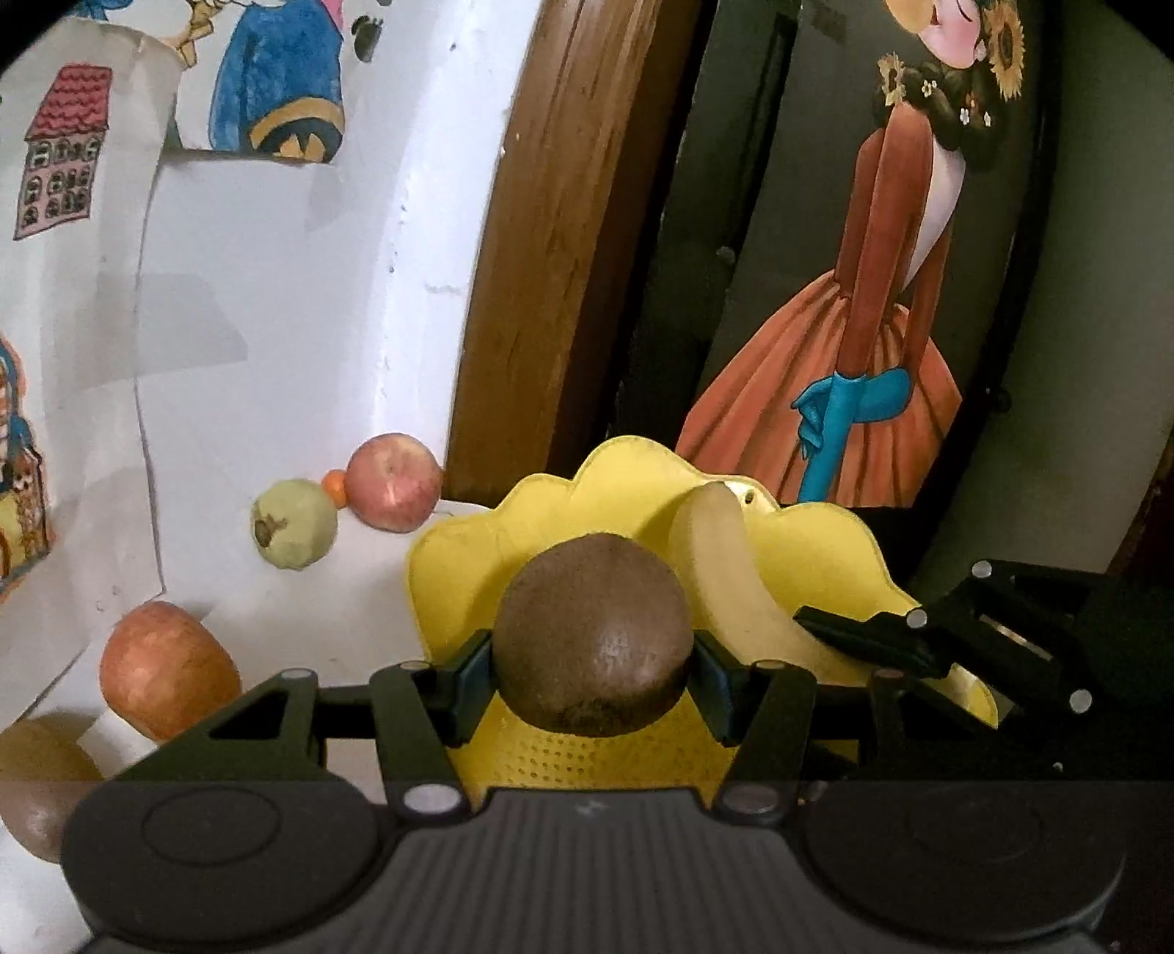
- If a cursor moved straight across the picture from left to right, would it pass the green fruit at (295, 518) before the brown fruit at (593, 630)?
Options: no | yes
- yes
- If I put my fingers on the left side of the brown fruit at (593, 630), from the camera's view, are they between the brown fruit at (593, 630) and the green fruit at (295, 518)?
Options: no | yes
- yes
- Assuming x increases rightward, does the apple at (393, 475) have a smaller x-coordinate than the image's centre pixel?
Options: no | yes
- yes
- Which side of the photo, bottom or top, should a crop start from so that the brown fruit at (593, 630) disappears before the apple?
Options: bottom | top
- bottom
